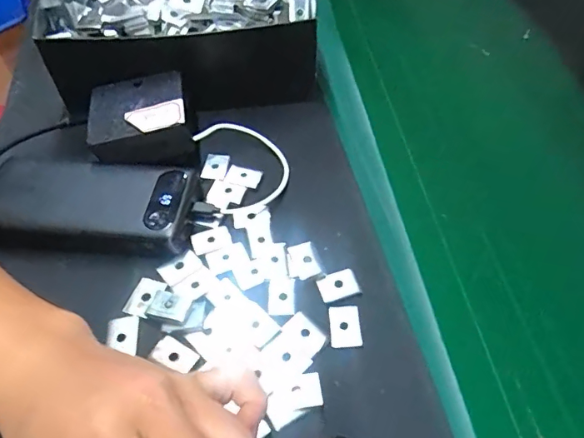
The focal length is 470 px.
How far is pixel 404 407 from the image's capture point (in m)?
0.281

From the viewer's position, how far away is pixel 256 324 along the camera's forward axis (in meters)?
0.316

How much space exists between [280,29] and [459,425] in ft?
1.103

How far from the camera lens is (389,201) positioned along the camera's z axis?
38.5 cm

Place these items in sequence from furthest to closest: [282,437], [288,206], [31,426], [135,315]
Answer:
[288,206], [135,315], [282,437], [31,426]

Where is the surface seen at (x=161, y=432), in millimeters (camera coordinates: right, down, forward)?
(-52, 85, 188)

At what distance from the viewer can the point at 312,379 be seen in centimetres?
28.4

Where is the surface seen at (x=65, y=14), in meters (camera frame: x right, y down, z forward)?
(-0.205, -0.185, 0.433)

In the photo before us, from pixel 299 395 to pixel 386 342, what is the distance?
68 millimetres

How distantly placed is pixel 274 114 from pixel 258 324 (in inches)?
9.14

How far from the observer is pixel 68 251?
0.352 metres

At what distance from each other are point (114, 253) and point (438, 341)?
239 millimetres

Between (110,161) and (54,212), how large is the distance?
60 mm

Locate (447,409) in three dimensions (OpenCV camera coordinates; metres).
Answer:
(0.094, 0.115, 0.278)

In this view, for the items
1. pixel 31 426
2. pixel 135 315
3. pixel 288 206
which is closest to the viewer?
pixel 31 426

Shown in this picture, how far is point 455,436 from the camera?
26.9 cm

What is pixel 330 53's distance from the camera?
552 mm

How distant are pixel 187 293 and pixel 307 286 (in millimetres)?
84

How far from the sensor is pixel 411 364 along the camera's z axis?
29.7 cm

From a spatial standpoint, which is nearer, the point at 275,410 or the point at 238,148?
the point at 275,410

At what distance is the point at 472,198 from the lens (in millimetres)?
1001

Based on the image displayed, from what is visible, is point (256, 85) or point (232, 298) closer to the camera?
point (232, 298)

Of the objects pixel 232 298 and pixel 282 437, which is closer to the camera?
pixel 282 437
